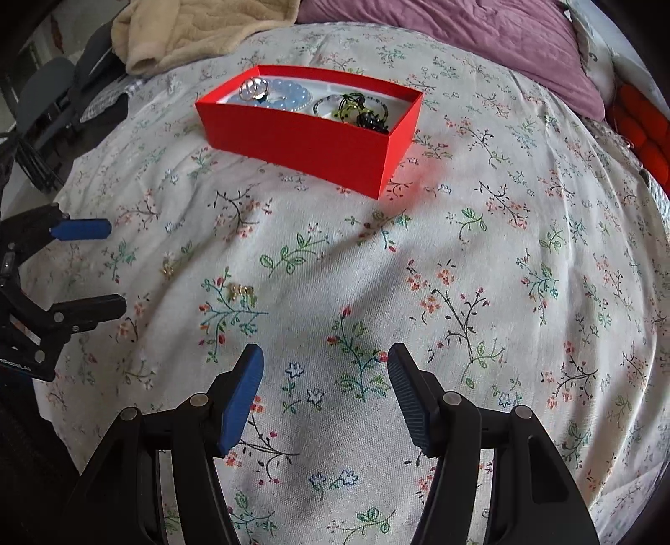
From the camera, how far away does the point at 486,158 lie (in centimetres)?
19.5

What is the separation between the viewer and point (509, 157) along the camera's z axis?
19.6cm

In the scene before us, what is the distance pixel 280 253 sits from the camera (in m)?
0.164

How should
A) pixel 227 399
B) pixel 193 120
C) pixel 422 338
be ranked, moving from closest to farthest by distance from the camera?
1. pixel 227 399
2. pixel 422 338
3. pixel 193 120

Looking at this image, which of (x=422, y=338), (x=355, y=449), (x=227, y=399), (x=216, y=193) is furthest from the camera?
(x=216, y=193)

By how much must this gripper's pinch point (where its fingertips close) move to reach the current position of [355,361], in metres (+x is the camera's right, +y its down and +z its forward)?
(0.014, 0.005, 0.003)

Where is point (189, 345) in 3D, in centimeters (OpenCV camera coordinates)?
(-8.3, 3.7, 13.6)

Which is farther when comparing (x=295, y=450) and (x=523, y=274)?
(x=523, y=274)

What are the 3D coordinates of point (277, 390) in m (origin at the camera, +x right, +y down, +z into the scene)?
(-0.027, 0.057, 0.128)

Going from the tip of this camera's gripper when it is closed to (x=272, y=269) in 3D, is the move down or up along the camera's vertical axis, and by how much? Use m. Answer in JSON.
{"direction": "up", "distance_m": 0.045}

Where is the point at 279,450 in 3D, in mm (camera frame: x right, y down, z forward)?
(-25, 87, 112)

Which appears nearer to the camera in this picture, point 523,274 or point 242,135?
point 523,274

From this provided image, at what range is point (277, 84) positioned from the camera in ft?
0.631

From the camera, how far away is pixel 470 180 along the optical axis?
18.2 cm

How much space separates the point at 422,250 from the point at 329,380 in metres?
0.097

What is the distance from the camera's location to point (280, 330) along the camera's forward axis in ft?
0.472

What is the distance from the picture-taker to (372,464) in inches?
4.10

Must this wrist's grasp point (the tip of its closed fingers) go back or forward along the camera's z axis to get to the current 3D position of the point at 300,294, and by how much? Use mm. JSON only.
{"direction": "forward", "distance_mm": 22}

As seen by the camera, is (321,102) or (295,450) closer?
(295,450)

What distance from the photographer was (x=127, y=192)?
0.196 metres

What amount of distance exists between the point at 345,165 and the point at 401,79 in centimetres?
22.3

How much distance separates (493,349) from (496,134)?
0.241 meters

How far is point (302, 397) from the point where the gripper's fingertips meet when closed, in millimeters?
28

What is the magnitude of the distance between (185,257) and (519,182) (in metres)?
0.299

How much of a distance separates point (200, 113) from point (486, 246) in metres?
0.263

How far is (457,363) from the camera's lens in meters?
0.126

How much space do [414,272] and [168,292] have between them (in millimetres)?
160
